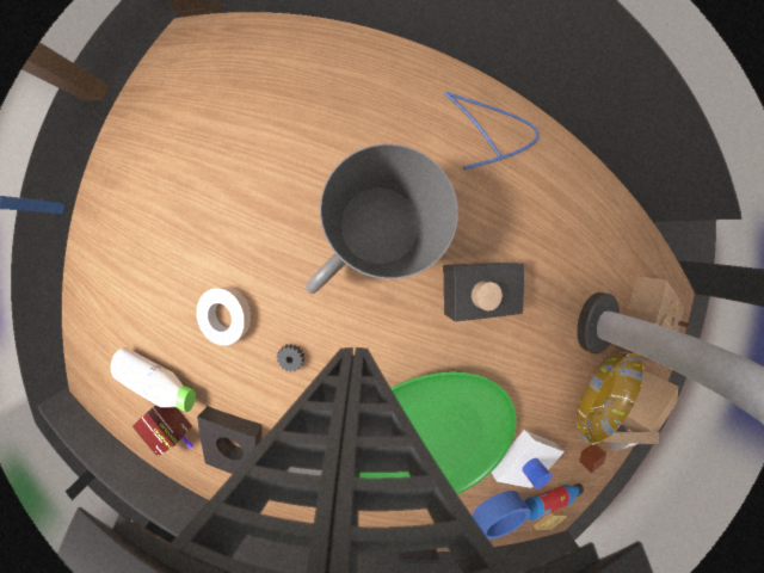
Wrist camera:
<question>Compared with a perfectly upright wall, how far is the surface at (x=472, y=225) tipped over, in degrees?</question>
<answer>90°</answer>
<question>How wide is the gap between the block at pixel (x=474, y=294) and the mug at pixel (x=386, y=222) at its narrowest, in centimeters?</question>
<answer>3.3cm</answer>
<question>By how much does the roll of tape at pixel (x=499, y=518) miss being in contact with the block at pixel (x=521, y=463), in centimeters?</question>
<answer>3.4cm</answer>
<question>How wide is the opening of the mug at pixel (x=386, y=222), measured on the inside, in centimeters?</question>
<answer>9.0cm</answer>
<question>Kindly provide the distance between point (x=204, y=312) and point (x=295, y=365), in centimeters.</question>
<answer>11.4cm</answer>
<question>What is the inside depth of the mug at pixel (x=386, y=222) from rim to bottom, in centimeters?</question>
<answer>9.1cm</answer>
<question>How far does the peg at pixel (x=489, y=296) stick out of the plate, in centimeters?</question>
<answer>1.3cm</answer>
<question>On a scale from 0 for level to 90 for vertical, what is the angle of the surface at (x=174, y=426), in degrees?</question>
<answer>90°</answer>
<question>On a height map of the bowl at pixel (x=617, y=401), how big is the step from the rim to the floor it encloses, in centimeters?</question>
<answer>4.5cm</answer>
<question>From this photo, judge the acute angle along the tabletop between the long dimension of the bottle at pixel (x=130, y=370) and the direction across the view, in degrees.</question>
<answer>15°</answer>
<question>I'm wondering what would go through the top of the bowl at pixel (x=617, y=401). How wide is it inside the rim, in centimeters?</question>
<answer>15.6cm</answer>
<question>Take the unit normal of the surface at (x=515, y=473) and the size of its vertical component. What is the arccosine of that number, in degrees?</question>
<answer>1°</answer>
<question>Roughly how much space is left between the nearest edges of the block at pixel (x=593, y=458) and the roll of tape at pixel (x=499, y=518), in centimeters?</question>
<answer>14.8cm</answer>
